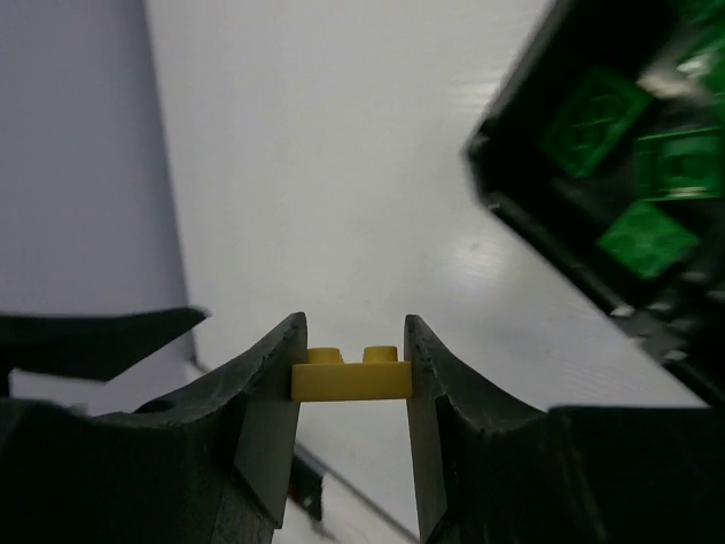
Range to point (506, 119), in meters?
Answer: 0.210
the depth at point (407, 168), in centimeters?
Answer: 34.8
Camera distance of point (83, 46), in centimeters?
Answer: 62.4
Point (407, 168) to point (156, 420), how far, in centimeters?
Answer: 30.9
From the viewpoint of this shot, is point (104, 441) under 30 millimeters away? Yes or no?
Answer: no
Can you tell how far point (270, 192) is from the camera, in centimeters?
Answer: 49.9
